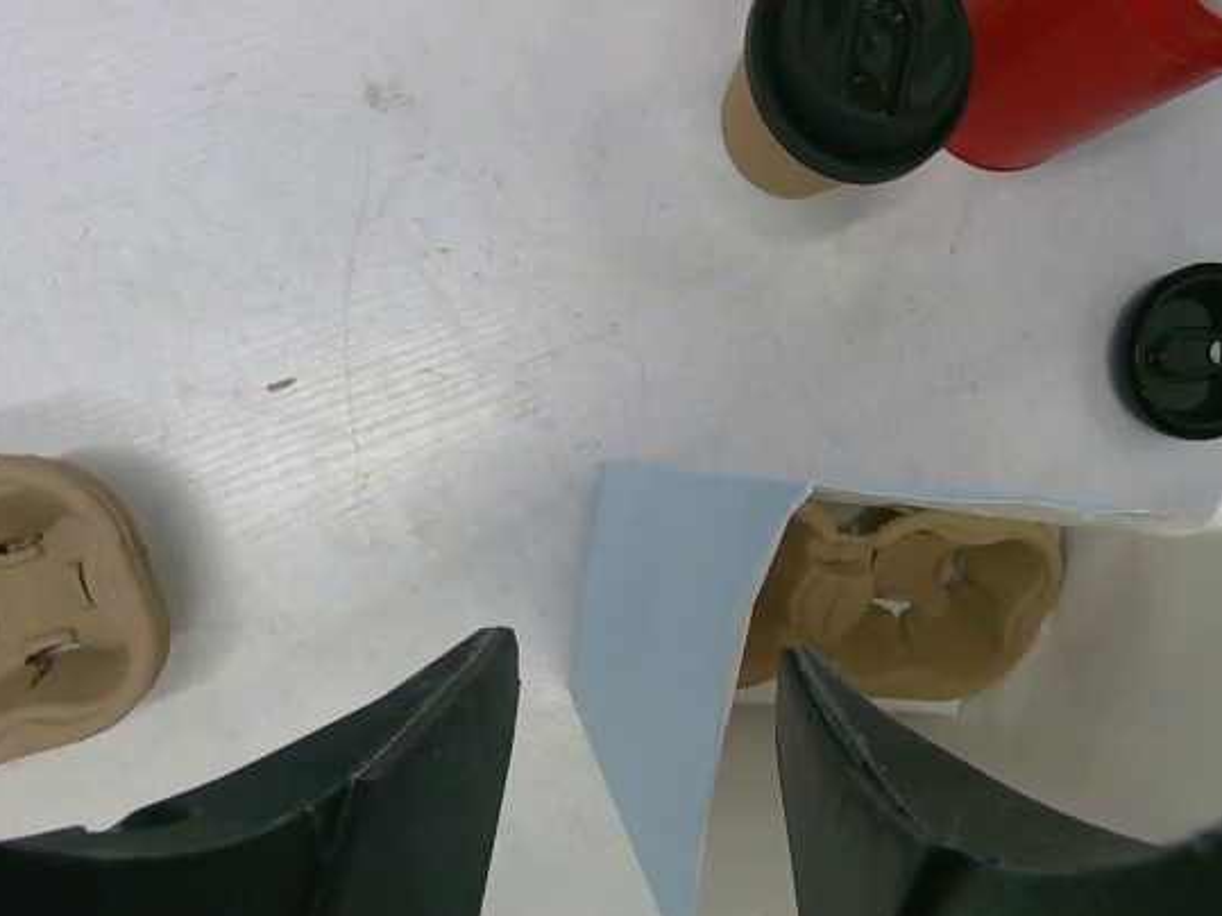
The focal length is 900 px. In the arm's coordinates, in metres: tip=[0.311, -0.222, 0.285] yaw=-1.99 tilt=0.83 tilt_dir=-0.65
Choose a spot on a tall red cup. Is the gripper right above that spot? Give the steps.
Tall red cup: at (1068, 69)
Where the gripper would land: (526, 540)
Error right in the image ≈ 0.202 m
Error up in the image ≈ 0.190 m
Image right, in the arm's axes = (cos(yaw), sin(yaw)) = (cos(-1.99), sin(-1.99)) = (-0.407, -0.913)
Image up, in the arm's axes = (-sin(yaw), cos(yaw)) = (0.913, -0.407)
Move = error right × image right + error up × image up = 0.202 × (-0.407, -0.913) + 0.190 × (0.913, -0.407) = (0.091, -0.262) m
New position = tip + move = (0.311, -0.222) + (0.091, -0.262) = (0.402, -0.484) m
Length of the move = √(0.091² + (-0.262)²) = 0.277 m
Lined up (within 0.02 m)? 0.277 ≥ 0.02, so no
